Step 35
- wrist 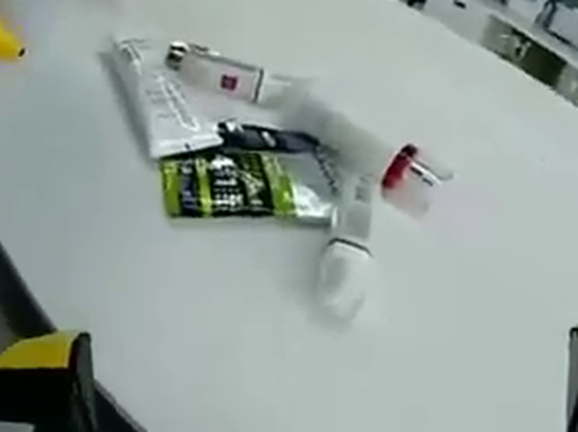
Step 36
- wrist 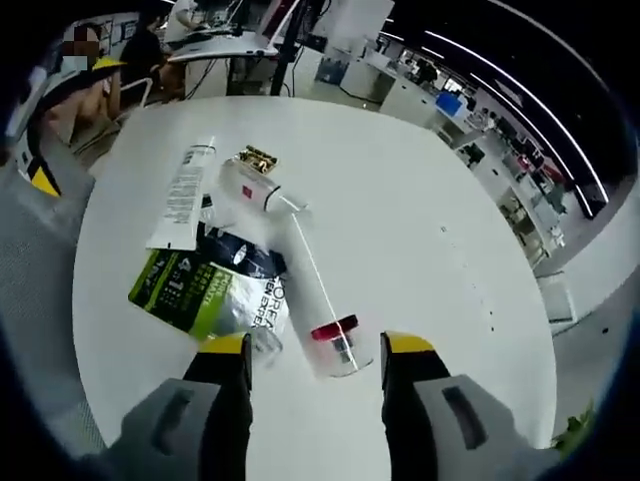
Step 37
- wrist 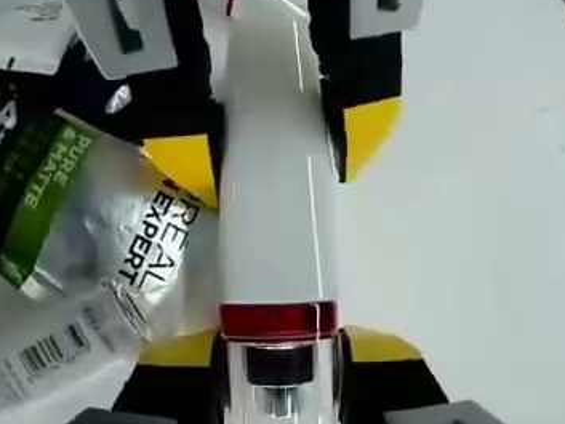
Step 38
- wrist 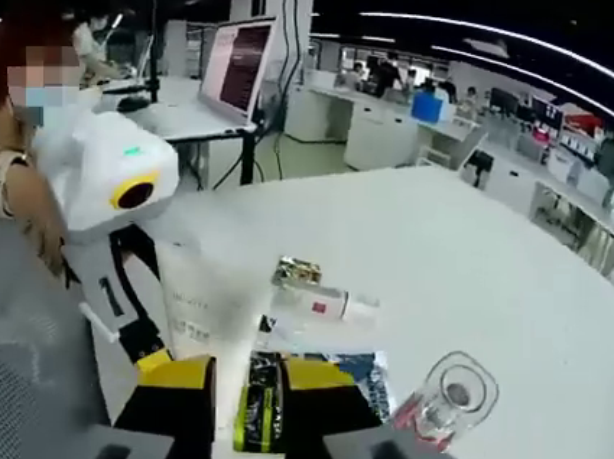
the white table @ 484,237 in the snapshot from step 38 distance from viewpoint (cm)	65
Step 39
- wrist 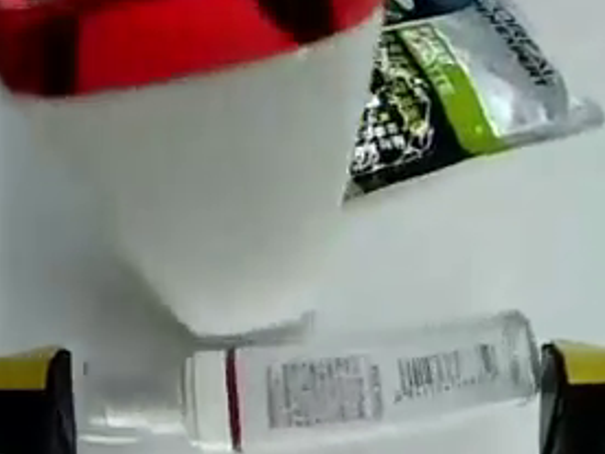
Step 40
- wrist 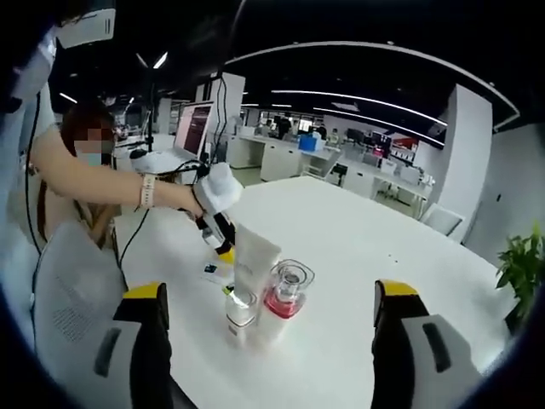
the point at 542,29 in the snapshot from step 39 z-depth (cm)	20
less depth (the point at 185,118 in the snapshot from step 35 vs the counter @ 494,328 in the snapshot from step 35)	counter @ 494,328 in the snapshot from step 35
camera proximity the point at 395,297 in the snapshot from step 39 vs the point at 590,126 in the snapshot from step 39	point at 395,297 in the snapshot from step 39
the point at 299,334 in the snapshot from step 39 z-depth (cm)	14
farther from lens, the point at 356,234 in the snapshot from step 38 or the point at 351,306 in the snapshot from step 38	point at 356,234 in the snapshot from step 38
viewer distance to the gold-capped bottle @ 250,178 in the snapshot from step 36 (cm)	24
